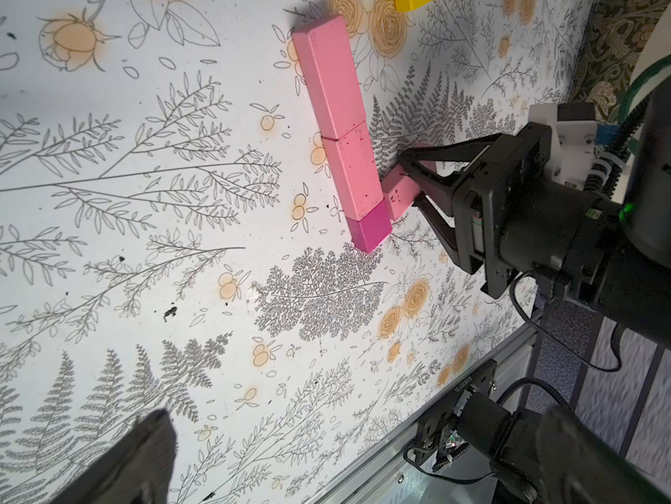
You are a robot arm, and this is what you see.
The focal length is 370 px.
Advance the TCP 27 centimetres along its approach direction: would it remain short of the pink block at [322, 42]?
No.
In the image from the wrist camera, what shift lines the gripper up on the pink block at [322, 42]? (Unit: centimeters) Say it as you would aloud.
Left two centimetres; up seven centimetres.
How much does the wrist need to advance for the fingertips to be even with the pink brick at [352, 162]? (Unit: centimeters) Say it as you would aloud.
Seventeen centimetres.
